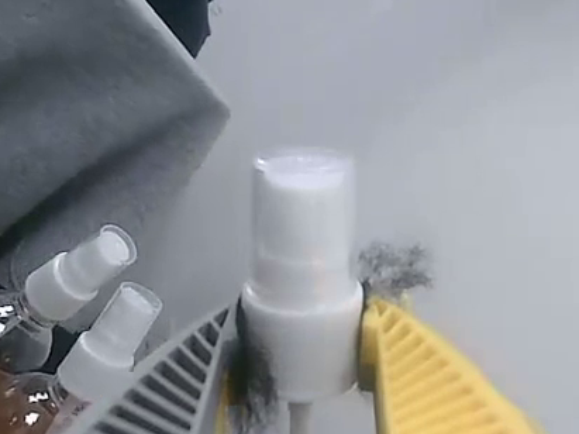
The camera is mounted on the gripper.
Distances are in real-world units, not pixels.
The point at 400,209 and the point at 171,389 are 1045 mm apart.
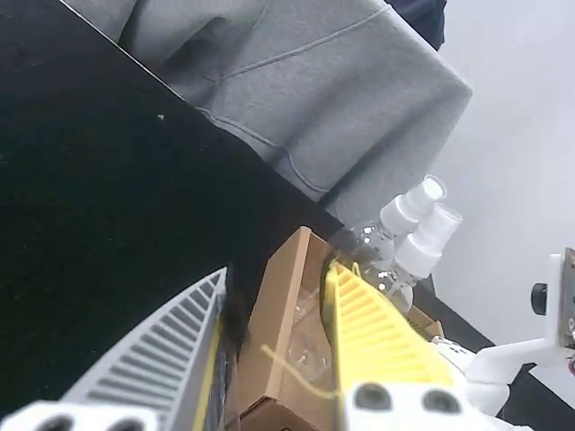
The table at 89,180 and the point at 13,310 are 107 mm apart.
